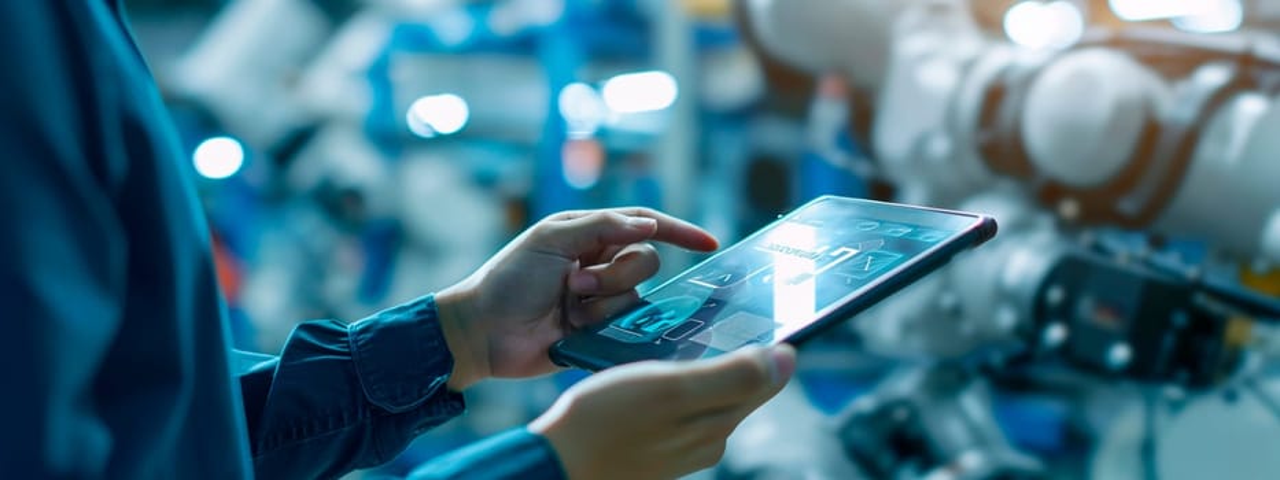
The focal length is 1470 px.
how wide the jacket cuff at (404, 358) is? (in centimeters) roughly 6.8 centimeters
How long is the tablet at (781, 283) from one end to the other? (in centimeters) Approximately 23.8 centimeters.
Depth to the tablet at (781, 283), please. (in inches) Roughly 30.2 inches from the viewpoint.
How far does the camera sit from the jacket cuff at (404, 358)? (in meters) Estimated at 0.851 meters.
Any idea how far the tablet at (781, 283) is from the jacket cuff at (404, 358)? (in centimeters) Somewhere around 23.1 centimeters.
